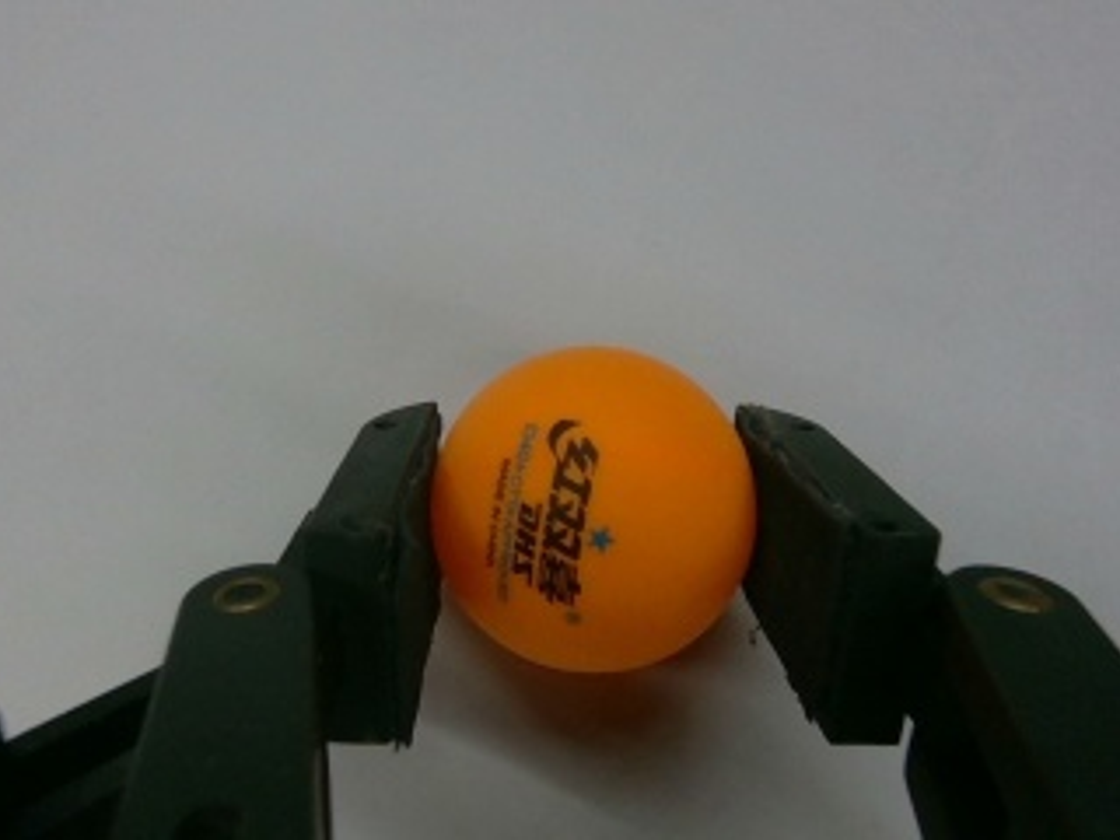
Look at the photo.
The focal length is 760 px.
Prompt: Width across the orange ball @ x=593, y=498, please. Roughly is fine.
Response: About 0.03 m.

